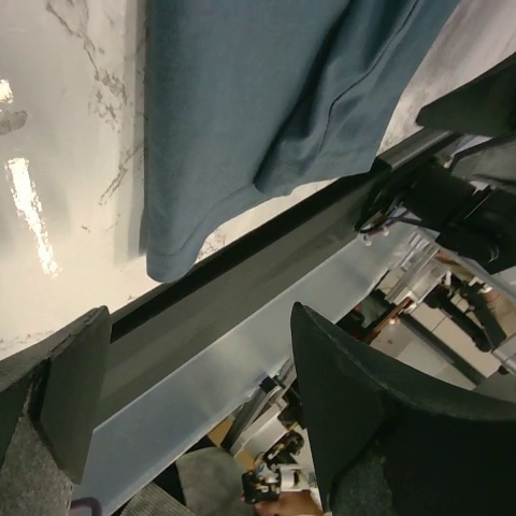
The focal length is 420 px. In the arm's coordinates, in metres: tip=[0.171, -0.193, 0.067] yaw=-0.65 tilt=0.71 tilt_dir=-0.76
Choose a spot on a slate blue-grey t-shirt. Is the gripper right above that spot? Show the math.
Slate blue-grey t-shirt: at (273, 96)
Spot straight below the gripper: (98, 209)
Offset right in the picture ≈ 0.098 m
Offset up in the picture ≈ 0.015 m
Picture right, in the arm's axes = (cos(yaw), sin(yaw)) = (cos(-0.65), sin(-0.65)) = (0.796, -0.605)
Picture up, in the arm's axes = (-sin(yaw), cos(yaw)) = (0.605, 0.796)
Move = offset right · picture right + offset up · picture up = 0.098 · (0.796, -0.605) + 0.015 · (0.605, 0.796) = (0.087, -0.047) m
New position = tip + move = (0.171, -0.193) + (0.087, -0.047) = (0.258, -0.240) m
Distance to move = √(0.087² + (-0.047)²) = 0.099 m
Lined up (within 0.02 m)? 0.099 ≥ 0.02, so no
